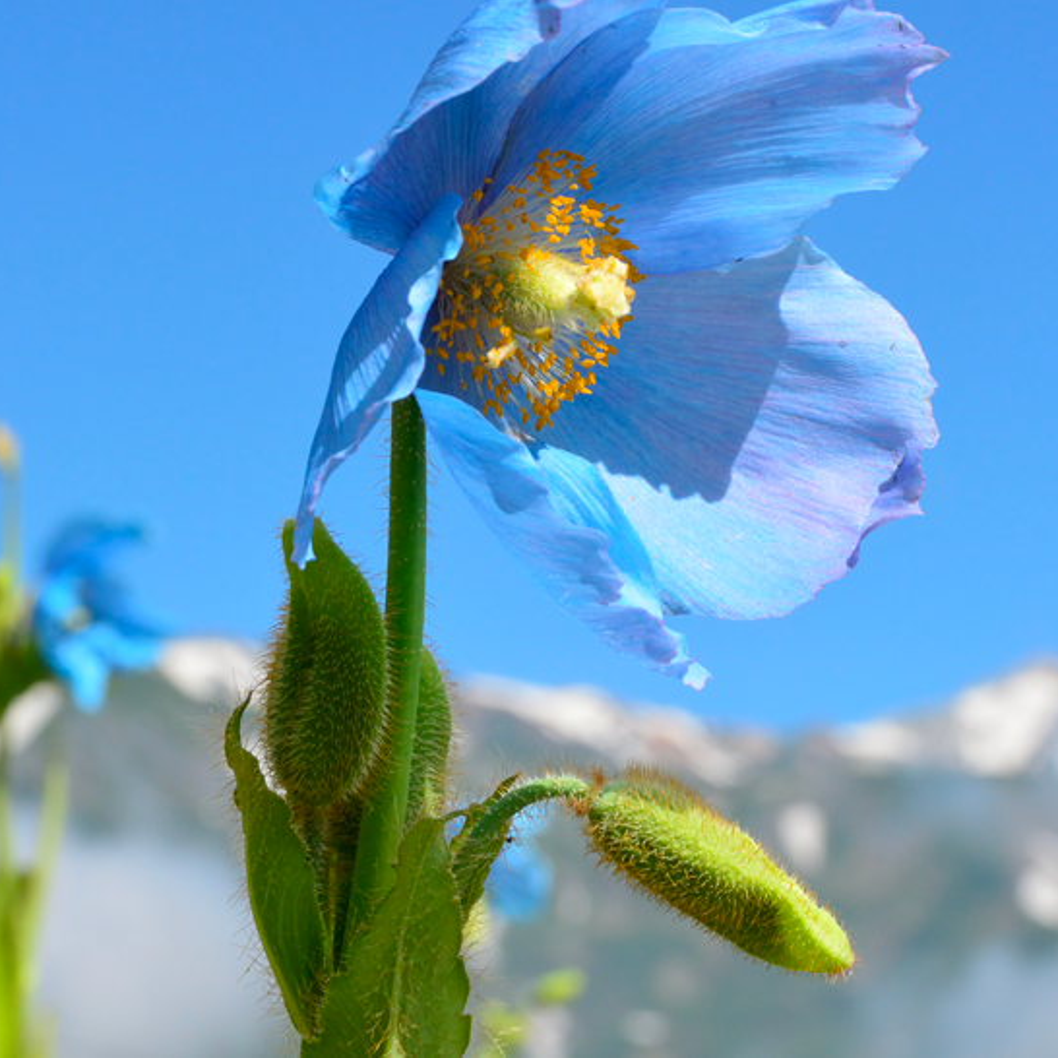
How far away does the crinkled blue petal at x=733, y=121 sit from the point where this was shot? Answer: 25.7 centimeters from the camera.
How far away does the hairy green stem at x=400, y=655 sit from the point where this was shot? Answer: 22.1 centimeters from the camera.
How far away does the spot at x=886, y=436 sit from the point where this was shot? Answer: 25.8 centimeters from the camera.
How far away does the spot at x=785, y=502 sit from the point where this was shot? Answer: 25.8 centimeters from the camera.
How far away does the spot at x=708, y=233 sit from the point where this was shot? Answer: 26.0 centimeters from the camera.
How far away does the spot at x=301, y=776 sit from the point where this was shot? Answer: 21.9 centimeters from the camera.
